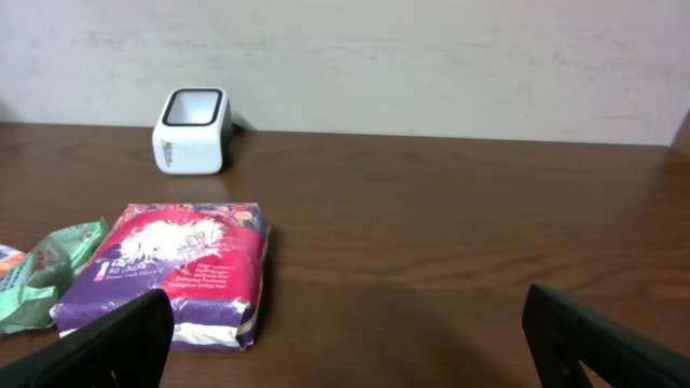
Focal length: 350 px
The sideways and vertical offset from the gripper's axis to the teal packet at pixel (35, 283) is 0.223 m to the left and 0.093 m down.
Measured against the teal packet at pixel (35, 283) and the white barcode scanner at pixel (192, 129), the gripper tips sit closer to the teal packet.
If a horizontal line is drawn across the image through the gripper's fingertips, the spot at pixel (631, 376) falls below it.
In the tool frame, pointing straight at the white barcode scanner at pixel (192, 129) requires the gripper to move down.
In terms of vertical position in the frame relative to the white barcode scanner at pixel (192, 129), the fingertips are further down.
